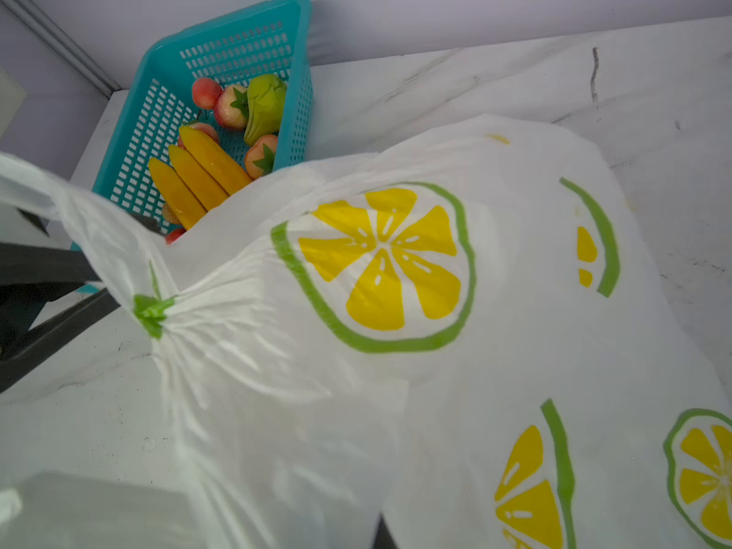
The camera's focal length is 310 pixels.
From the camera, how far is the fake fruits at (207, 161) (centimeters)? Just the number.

37

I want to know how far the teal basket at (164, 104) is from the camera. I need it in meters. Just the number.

0.42

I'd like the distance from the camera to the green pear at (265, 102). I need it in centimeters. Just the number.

38

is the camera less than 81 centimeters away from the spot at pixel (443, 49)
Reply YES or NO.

YES

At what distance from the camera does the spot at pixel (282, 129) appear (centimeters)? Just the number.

29

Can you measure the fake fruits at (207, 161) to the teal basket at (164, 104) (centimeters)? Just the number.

14

